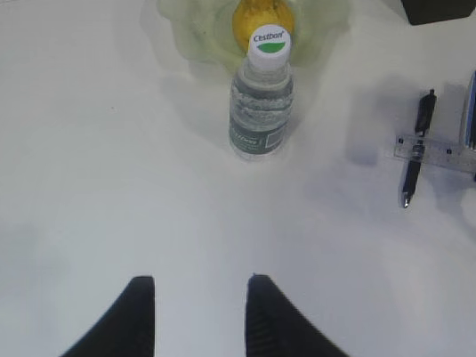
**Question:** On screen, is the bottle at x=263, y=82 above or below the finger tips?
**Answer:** The bottle at x=263, y=82 appears above the finger tips in the frame.

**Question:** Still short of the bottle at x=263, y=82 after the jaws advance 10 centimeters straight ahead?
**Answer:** Yes.

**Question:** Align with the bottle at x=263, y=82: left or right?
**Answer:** From what I can see, right.

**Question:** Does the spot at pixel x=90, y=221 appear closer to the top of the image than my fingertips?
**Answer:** Yes.

